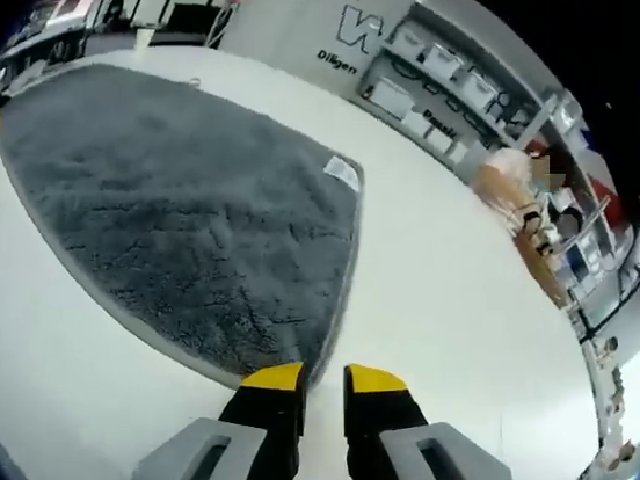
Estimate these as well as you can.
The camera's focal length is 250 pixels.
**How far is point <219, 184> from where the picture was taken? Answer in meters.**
0.188

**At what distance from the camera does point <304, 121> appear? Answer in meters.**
0.419

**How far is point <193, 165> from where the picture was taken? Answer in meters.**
0.190

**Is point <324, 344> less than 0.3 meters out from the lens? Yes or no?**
Yes

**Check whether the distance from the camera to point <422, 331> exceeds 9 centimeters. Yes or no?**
Yes

